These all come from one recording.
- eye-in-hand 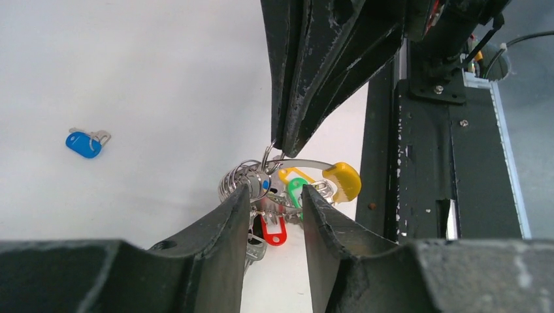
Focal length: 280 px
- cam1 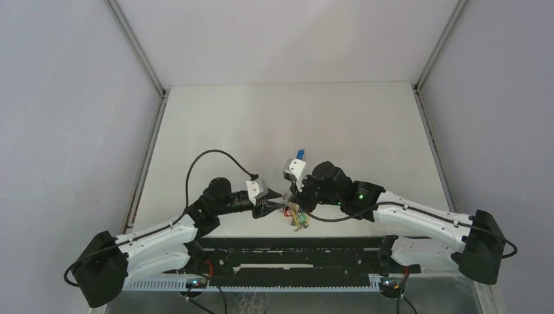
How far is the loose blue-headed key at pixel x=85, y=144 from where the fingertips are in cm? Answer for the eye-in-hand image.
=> Approximately 27.8 cm.
